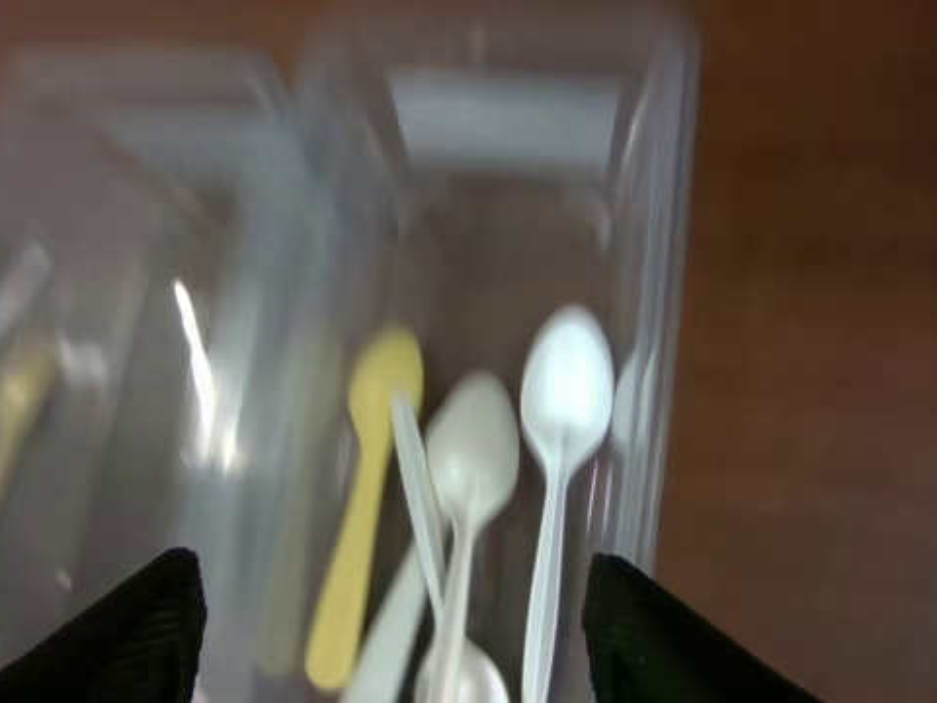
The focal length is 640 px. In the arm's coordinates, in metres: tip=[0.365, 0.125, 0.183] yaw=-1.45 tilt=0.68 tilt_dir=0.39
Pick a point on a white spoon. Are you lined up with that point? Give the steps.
White spoon: at (569, 373)
Spot straight below the gripper: (486, 526)
Offset right in the picture ≈ 0.037 m
Offset up in the picture ≈ 0.062 m
Picture right, in the arm's axes = (cos(yaw), sin(yaw)) = (cos(-1.45), sin(-1.45)) = (0.121, -0.993)
Picture up, in the arm's axes = (-sin(yaw), cos(yaw)) = (0.993, 0.121)
Move = offset right × picture right + offset up × picture up = 0.037 × (0.121, -0.993) + 0.062 × (0.993, 0.121) = (0.066, -0.029) m
Goal = tip + move = (0.365, 0.125) + (0.066, -0.029) = (0.431, 0.096) m
Length of the move = √(0.066² + (-0.029)²) = 0.072 m
Lined up (within 0.02 m)? 0.072 ≥ 0.02, so no
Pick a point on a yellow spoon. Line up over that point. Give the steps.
Yellow spoon: at (32, 372)
Spot straight below the gripper: (486, 526)
Offset right in the picture ≈ -0.246 m
Offset up in the picture ≈ 0.076 m
Picture right, in the arm's axes = (cos(yaw), sin(yaw)) = (cos(-1.45), sin(-1.45)) = (0.121, -0.993)
Picture up, in the arm's axes = (-sin(yaw), cos(yaw)) = (0.993, 0.121)
Move = offset right × picture right + offset up × picture up = -0.246 × (0.121, -0.993) + 0.076 × (0.993, 0.121) = (0.046, 0.253) m
Goal = tip + move = (0.365, 0.125) + (0.046, 0.253) = (0.411, 0.378) m
Length of the move = √(0.046² + 0.253²) = 0.257 m
Lined up before moving (within 0.02 m)? 0.257 ≥ 0.02, so no
